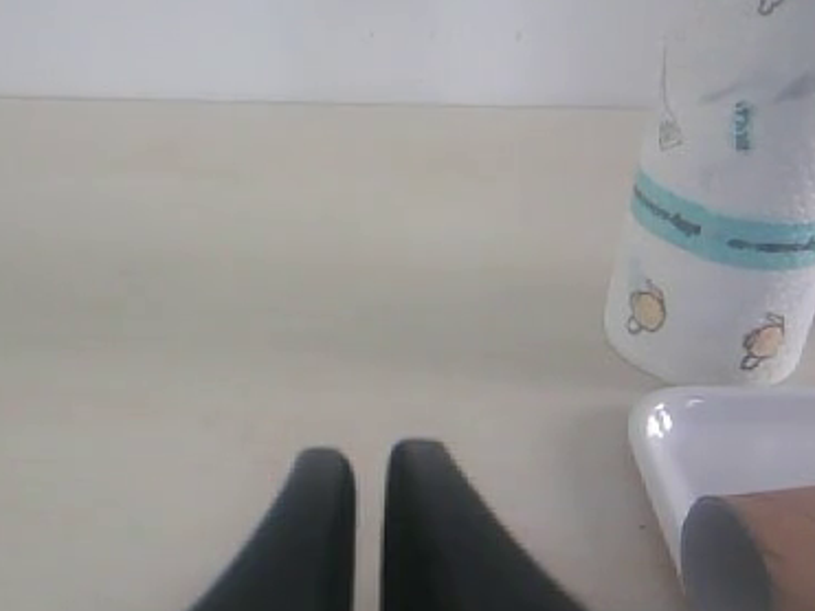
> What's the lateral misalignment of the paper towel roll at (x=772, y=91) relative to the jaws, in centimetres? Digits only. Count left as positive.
-13.7
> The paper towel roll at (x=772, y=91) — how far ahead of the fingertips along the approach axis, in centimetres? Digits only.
27.2
